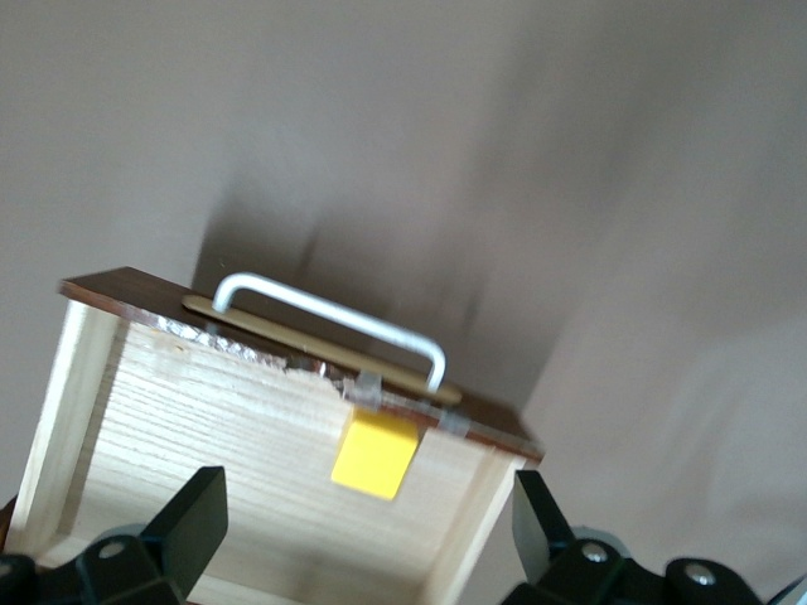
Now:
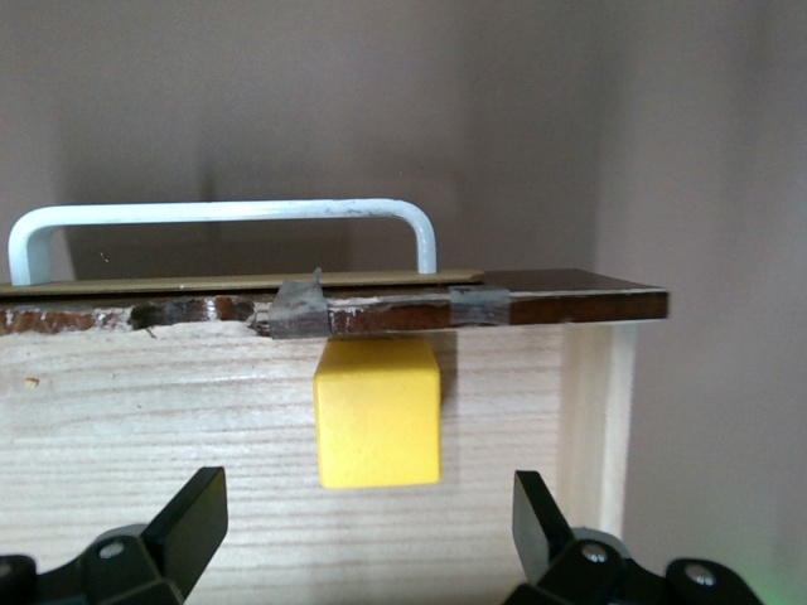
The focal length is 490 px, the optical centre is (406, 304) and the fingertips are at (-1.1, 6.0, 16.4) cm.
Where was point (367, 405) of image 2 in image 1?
[373, 447]
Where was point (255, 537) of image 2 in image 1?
[264, 487]
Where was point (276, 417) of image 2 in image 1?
[309, 423]
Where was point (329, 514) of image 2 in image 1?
[313, 490]
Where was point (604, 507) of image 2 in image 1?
[473, 545]
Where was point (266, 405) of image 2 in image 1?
[308, 414]
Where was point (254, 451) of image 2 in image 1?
[287, 438]
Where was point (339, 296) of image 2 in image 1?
[388, 391]
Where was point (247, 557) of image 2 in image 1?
[254, 496]
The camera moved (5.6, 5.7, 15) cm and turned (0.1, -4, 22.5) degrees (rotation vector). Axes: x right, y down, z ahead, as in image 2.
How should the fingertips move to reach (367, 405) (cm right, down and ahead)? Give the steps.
Match in image 1: (373, 447)
Lens distortion: small
Corrected for the turn = (373, 447) rotated by (-0.1, 4, -22.5) degrees = (464, 443)
Shift in x = 464 - 367 = 97 px
Pixels from centre = 464 - 406 = 58 px
Depth = (focal length * move right - pixels from centre * move ahead) / shift = (490 * 5.6 - 58 * 15) / 97 = (2744 - 870) / 97 = 1874 / 97 = 19.3 cm
Right of the camera = (x - centre x) * depth / focal length = (367 - 406) * 19.3 / 490 = -1.5 cm
Down from the camera = (y - centre y) * depth / focal length = (405 - 304) * 19.3 / 490 = 4.0 cm
Offset = (right, down, depth) - fingertips = (-1.5, 4.0, 19.3) - (-1.1, 6.0, 16.4) = (-0.4, -2.0, 2.9) cm
Would closing now pinch that exact spot? no
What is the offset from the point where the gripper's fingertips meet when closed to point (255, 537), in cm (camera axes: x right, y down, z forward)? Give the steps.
Match in image 1: (264, 487)
Lens distortion: small
Corrected for the turn = (264, 487) rotated by (-0.1, 4, -22.5) degrees = (379, 519)
Shift in x = 379 - 255 = 124 px
Pixels from centre = 379 - 406 = -27 px
Depth = (focal length * move right - pixels from centre * move ahead) / shift = (490 * 5.6 - (-27) * 15) / 124 = (2744 - (-405)) / 124 = 3149 / 124 = 25.4 cm
Right of the camera ~ -7.9 cm
Down from the camera ~ 12.2 cm
Offset = (right, down, depth) - fingertips = (-7.9, 12.2, 25.4) - (-1.1, 6.0, 16.4) = (-6.8, 6.2, 9.0) cm
Would closing now pinch that exact spot? no
